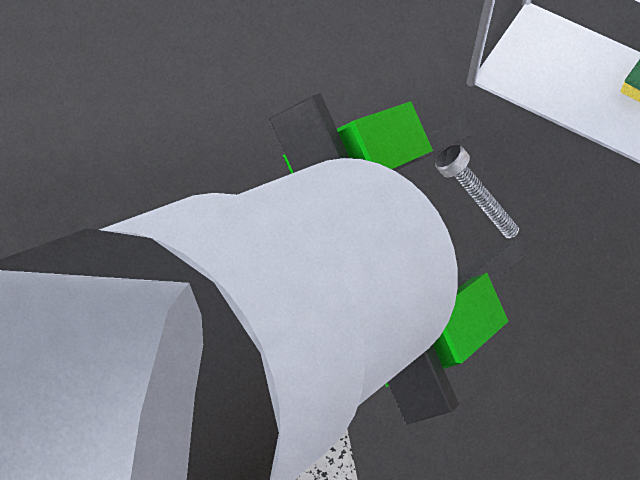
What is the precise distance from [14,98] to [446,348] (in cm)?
133.9

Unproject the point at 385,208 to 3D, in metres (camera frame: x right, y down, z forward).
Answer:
(0.016, -0.008, 0.273)

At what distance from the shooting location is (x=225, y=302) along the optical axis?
0.204 metres

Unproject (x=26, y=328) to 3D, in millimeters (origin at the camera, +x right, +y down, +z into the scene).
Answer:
(-38, 12, 142)

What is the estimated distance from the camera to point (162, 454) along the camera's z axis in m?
0.151

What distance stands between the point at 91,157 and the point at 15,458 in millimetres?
1400

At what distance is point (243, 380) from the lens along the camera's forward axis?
0.198 metres

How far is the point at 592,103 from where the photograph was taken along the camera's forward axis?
155.6 cm

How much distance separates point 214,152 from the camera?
4.927 feet

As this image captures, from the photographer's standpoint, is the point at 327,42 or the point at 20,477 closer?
the point at 20,477

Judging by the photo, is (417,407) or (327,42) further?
(327,42)

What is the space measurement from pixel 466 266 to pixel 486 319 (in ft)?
0.143

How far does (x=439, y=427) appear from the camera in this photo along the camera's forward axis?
1.302 m

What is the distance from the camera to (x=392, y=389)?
1.027 ft

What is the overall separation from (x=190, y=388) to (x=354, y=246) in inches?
3.27

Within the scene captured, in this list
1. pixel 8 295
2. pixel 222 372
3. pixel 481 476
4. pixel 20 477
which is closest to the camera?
pixel 20 477

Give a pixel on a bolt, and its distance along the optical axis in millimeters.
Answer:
(458, 168), 372 millimeters

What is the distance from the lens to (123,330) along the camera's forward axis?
5.63 inches
